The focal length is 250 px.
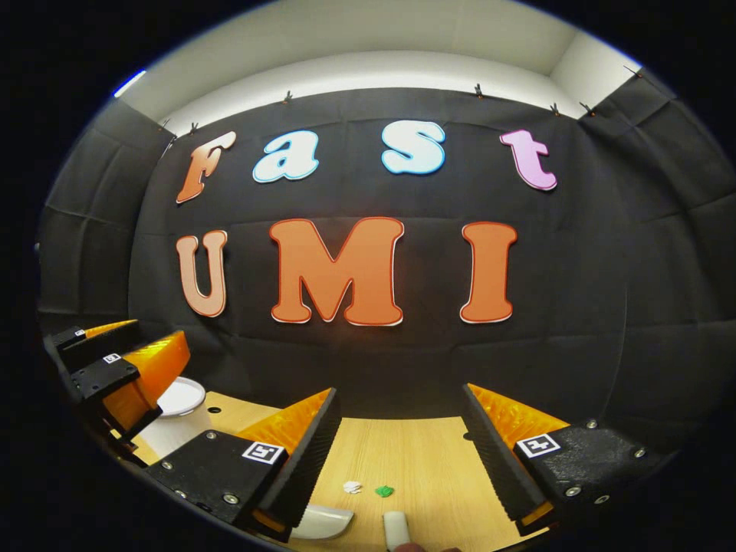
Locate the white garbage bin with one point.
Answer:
(179, 397)

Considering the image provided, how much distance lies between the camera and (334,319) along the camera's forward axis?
48.5 cm

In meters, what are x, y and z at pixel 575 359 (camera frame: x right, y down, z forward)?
(0.509, 0.237, 0.410)

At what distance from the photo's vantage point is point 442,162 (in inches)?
19.52

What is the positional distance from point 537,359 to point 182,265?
3.140ft

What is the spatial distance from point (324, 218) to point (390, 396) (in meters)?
0.464

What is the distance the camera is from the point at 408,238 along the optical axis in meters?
0.476

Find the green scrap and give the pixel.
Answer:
[383, 491]

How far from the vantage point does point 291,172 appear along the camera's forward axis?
1.740ft

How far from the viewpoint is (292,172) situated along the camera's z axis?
52.9 cm

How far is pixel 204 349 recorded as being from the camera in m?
0.546

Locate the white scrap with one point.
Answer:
[353,487]

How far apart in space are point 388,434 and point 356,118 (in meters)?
0.908

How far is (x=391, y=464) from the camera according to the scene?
1.150 ft

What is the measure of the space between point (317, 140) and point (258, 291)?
448mm

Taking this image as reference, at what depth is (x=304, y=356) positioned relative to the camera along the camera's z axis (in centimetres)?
50.0

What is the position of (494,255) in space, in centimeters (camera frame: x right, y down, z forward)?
(25.8, -4.9, 45.5)
